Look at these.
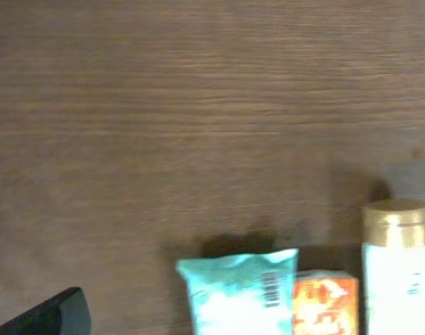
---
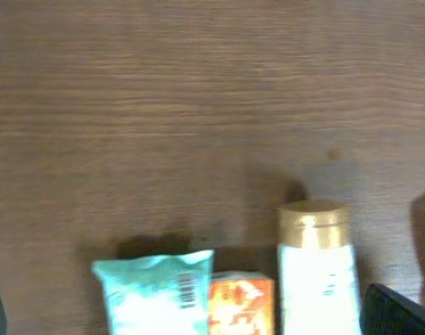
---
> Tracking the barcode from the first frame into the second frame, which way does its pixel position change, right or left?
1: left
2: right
1
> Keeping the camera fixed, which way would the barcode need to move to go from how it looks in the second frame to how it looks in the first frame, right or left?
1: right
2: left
1
